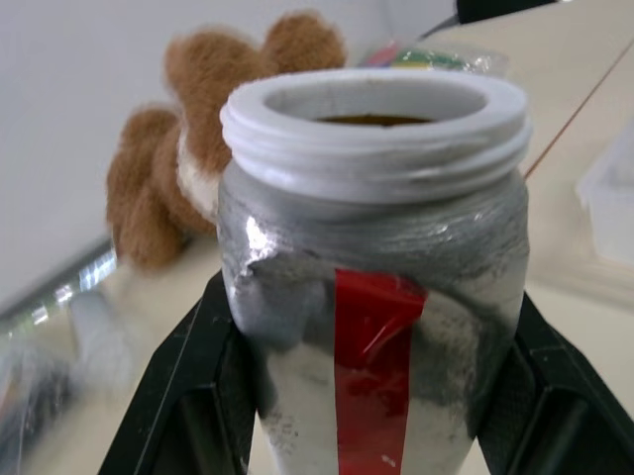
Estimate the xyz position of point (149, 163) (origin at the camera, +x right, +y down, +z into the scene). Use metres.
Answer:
(-0.135, -0.061, 0.313)

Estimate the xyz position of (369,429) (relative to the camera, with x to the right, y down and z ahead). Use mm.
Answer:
(9, 32, 64)

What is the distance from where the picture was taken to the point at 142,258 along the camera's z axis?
31.9 centimetres

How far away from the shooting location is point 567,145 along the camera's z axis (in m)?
0.29

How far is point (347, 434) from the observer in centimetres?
6.6

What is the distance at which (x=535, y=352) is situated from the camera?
0.06 meters

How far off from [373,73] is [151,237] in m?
0.29

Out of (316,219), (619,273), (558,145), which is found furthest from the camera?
(558,145)

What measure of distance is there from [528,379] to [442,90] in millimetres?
47

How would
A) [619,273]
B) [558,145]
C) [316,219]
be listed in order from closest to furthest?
[316,219] < [619,273] < [558,145]

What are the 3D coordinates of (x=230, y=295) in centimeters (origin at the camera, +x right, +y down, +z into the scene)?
(-1.4, 0.9, 6.3)

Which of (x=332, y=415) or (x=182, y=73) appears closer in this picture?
(x=332, y=415)

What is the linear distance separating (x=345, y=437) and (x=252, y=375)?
0.064 ft

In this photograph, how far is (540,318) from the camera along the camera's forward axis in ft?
0.22

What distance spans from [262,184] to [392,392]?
3.7 cm

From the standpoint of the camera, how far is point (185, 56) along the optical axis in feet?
0.73

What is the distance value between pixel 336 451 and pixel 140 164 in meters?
0.30

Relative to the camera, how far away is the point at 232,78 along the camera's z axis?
0.23 metres

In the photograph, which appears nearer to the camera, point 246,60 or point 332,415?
point 332,415

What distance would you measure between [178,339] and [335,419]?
29 millimetres

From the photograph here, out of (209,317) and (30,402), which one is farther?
(30,402)

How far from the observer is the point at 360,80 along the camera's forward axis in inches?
2.47

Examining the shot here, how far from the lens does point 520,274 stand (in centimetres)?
6.0
